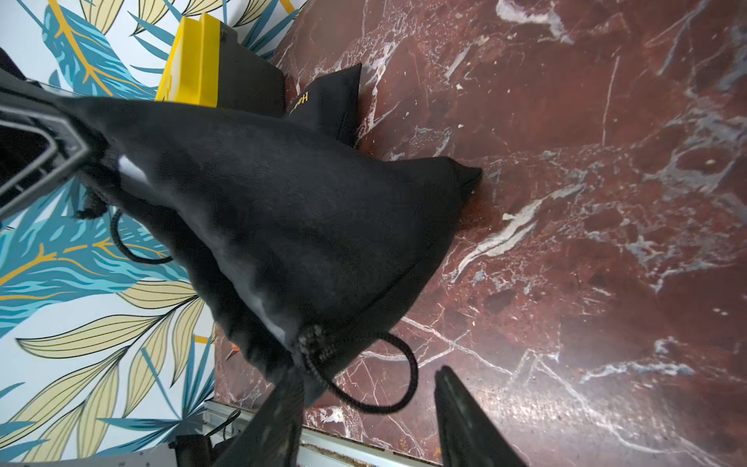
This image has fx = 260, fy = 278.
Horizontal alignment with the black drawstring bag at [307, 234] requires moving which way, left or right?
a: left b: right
a

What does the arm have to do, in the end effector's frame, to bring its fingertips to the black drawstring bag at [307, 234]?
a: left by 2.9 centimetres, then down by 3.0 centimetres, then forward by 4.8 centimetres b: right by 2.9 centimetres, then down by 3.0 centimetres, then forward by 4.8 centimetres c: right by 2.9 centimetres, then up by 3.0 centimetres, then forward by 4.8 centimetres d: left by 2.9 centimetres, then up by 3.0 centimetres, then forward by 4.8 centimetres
d

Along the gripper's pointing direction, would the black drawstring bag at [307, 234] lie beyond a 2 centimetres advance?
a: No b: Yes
b

